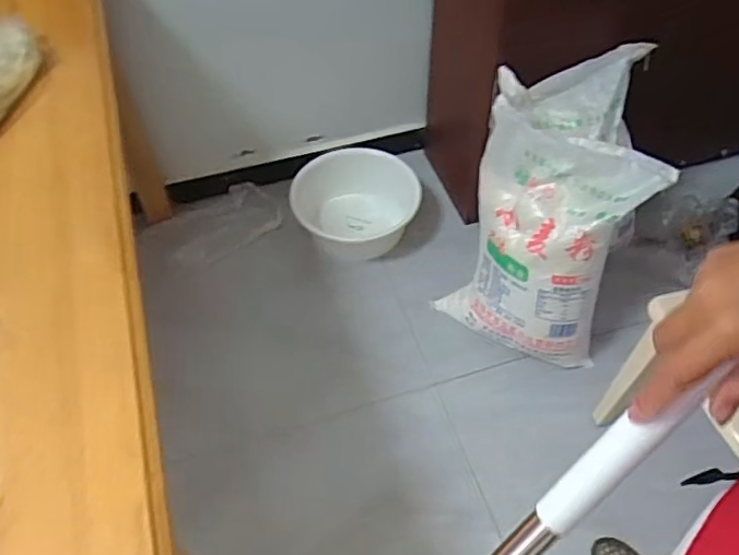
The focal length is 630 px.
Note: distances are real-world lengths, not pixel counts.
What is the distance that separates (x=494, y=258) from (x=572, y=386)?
36.6cm

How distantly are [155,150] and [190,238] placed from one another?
272 millimetres

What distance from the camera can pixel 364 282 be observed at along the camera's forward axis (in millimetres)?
1771

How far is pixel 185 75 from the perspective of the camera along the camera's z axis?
1633 mm

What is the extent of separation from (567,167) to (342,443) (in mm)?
787

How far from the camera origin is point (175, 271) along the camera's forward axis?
1701mm

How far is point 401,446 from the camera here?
1466mm

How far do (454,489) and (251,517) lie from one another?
43.3cm

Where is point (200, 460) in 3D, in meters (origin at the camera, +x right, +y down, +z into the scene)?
(-0.361, 0.392, 1.359)

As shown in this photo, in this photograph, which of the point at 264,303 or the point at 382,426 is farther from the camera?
the point at 264,303

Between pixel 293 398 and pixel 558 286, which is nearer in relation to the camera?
pixel 558 286

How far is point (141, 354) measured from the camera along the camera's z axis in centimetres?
71.4

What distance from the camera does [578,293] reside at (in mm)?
1387

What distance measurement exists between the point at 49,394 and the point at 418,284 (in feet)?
3.881

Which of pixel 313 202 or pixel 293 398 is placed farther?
pixel 313 202

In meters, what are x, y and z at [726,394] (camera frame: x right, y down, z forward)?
(0.208, 0.069, 0.371)

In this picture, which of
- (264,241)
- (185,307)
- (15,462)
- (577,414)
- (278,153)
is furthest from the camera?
(278,153)

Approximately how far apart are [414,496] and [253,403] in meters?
0.430

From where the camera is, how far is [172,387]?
1.471 meters

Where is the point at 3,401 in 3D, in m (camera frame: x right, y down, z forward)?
(-0.390, 0.132, 0.677)

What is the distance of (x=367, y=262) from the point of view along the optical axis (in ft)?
5.926

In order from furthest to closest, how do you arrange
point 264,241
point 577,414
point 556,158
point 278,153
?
1. point 278,153
2. point 264,241
3. point 577,414
4. point 556,158

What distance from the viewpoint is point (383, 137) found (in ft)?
6.627
